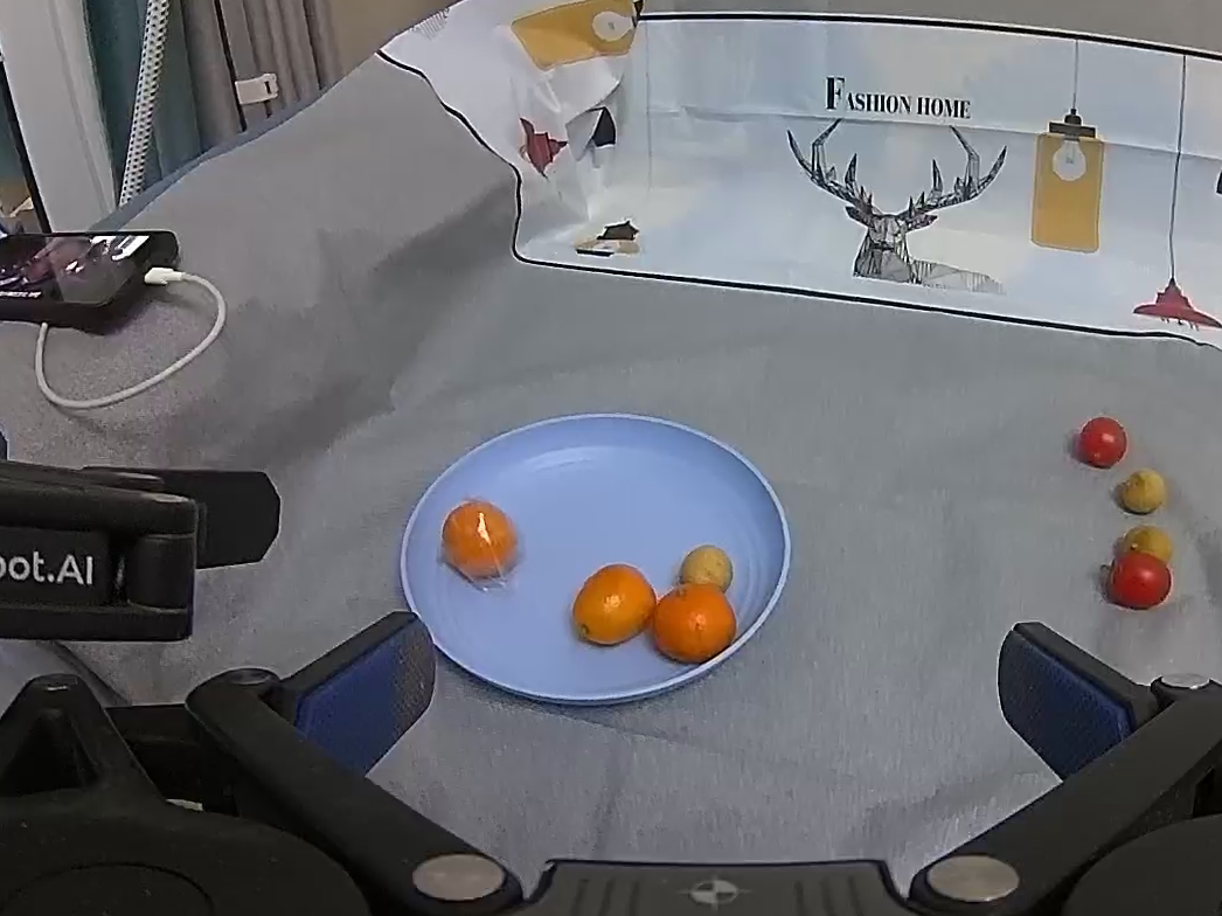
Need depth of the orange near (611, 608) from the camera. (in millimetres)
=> Roughly 397 mm.
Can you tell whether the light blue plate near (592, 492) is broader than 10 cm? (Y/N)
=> Y.
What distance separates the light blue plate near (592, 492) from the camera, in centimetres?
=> 49.0 cm, roughly.
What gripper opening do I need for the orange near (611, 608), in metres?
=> 0.040 m wide.
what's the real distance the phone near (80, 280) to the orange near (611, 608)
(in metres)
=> About 0.325 m, straight-line.
